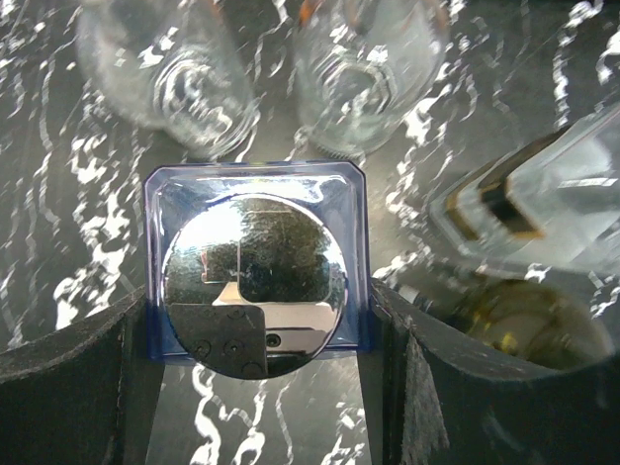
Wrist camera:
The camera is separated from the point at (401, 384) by 9.3 centimeters.
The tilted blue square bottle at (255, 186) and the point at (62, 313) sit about 35.5 centimeters from each other.
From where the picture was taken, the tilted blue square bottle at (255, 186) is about 11.6 centimeters away.
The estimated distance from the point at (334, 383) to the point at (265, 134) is 23.3 centimeters.
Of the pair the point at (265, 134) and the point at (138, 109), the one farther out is the point at (265, 134).
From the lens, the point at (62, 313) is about 38.5 centimeters away.
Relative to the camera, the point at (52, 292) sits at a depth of 38.5 centimeters.
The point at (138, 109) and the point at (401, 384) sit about 23.7 centimeters from each other.
